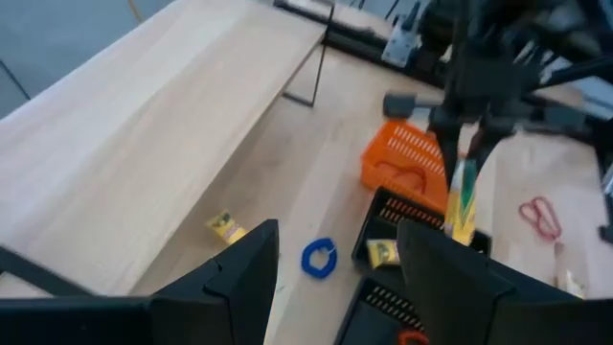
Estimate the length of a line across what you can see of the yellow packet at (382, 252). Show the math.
True size ~ 3.0 cm
Edge pixels: (381, 240), (384, 264)
Size in the image = sqrt((384 - 381)**2 + (264 - 240)**2) = 24 px
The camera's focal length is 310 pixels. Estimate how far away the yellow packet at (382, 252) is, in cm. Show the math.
Depth = focal length * true size / size in the image = 310 * 3.0 / 24 = 38.8 cm
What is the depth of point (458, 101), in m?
0.300
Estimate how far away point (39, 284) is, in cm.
21.7
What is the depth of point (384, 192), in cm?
41.0
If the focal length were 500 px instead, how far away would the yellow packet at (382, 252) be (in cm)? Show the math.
Depth = focal length * true size / size in the image = 500 * 3.0 / 24 = 62.5 cm
